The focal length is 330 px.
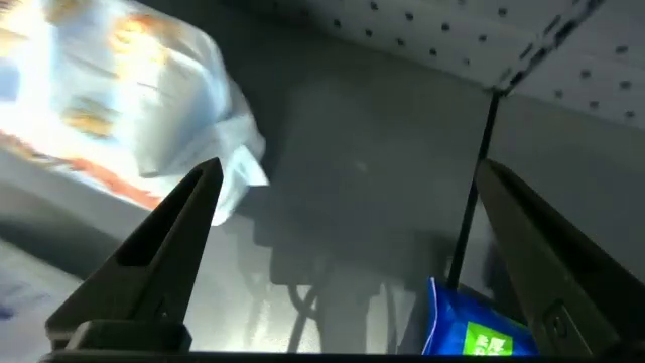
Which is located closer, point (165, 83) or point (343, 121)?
point (165, 83)

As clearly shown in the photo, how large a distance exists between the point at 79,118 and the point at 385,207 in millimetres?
180

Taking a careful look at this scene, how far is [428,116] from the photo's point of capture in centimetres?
25.4

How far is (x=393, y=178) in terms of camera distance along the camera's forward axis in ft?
0.790

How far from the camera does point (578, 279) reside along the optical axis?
0.239 ft

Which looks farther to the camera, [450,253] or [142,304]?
[450,253]

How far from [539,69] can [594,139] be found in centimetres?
7.2

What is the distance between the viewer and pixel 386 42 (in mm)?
257

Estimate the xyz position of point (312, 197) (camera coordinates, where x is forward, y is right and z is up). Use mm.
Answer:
(236, -7, -10)

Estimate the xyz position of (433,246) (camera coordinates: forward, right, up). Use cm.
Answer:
(22.9, 7.6, -4.4)

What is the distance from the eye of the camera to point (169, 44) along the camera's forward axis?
146mm

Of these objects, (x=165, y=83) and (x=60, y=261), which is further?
(x=60, y=261)

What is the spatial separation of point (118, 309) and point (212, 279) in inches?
6.38

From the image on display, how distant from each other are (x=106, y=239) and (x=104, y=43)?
0.137 meters

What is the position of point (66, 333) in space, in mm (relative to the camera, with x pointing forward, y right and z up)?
(62, -48, -28)

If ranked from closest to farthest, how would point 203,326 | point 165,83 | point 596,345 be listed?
point 596,345 < point 165,83 < point 203,326

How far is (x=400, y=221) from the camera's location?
233 millimetres

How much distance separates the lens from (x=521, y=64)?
0.772 ft

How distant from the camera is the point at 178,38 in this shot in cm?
15.0

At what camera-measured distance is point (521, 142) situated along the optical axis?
9.91 inches

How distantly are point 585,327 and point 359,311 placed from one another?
158mm

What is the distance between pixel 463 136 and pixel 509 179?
0.155 metres

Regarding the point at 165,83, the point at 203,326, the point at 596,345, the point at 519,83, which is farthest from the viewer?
the point at 519,83
